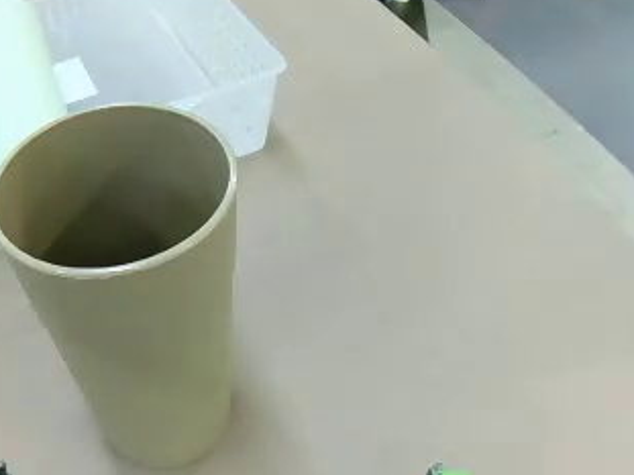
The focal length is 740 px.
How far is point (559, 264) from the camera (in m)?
0.41
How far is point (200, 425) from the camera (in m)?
0.33
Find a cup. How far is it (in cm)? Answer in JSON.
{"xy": [117, 200], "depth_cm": 30.0}
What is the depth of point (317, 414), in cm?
36.1
